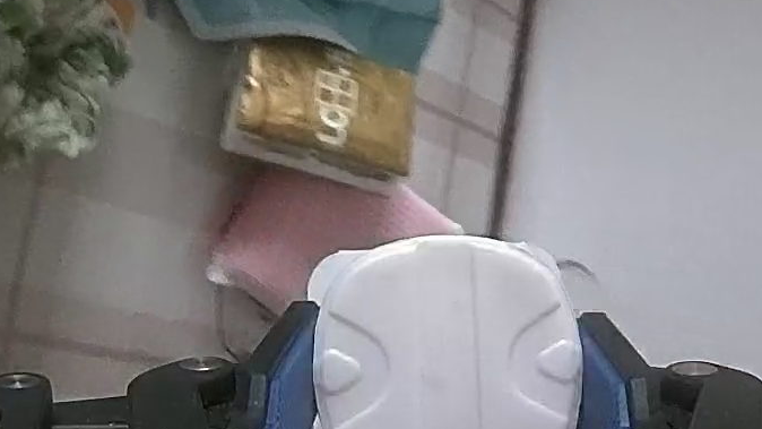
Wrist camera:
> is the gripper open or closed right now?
closed on a white object
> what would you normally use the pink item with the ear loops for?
covering the nose and mouth
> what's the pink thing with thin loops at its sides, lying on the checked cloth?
a face mask
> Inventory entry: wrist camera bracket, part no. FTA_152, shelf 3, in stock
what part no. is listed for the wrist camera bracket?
The part number listed is FTA_152.
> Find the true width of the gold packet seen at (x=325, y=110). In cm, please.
Approximately 5.1 centimetres
